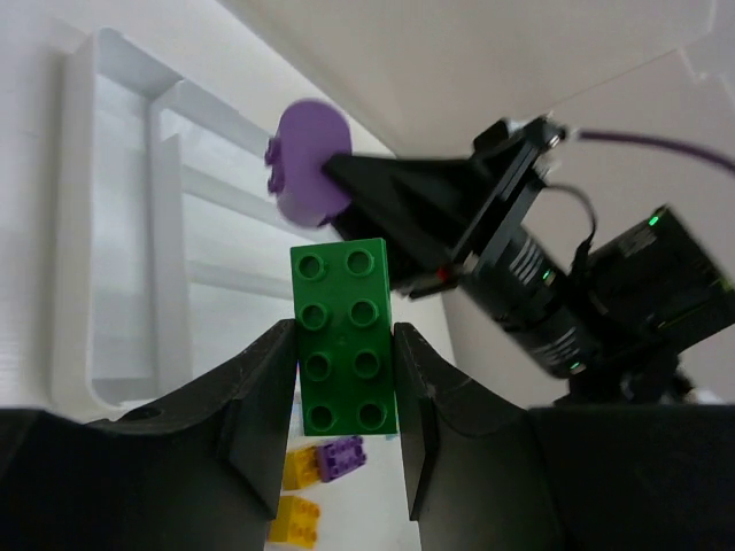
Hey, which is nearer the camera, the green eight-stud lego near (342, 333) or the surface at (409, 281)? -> It's the green eight-stud lego near (342, 333).
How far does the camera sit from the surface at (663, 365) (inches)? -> Its depth is about 11 in.
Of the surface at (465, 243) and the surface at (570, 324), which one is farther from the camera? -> The surface at (570, 324).
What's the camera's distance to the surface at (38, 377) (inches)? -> That's 10 in.
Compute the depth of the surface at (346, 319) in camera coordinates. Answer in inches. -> Approximately 6 in.
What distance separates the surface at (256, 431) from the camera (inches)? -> It's 4 in away.
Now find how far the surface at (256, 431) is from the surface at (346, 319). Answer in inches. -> Roughly 2 in.
